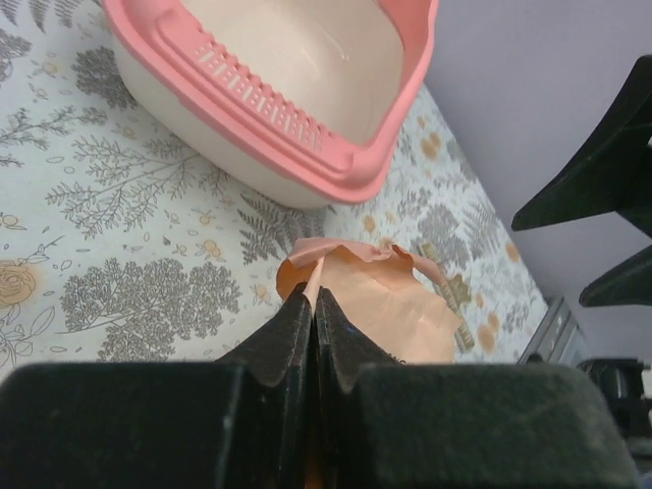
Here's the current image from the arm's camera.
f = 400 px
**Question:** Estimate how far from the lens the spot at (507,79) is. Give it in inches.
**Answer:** The depth is 26.9 inches.

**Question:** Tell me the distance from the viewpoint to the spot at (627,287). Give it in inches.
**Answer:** Approximately 8.1 inches.

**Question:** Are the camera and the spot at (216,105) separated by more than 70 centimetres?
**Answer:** no

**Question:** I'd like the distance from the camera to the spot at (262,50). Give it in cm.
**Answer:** Looks like 47.8 centimetres.

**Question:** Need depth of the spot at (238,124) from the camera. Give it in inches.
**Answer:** Depth: 11.9 inches.

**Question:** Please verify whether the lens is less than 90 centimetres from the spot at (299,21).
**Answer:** yes

